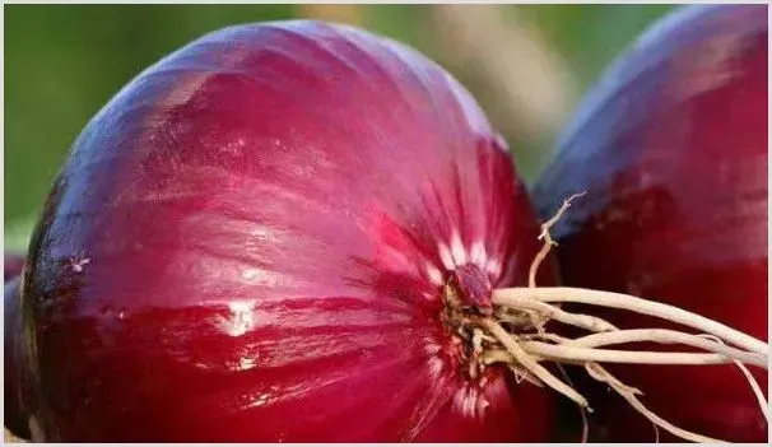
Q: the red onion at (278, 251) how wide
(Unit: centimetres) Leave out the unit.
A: 7.3
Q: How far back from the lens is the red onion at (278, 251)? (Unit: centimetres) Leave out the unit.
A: 25.3
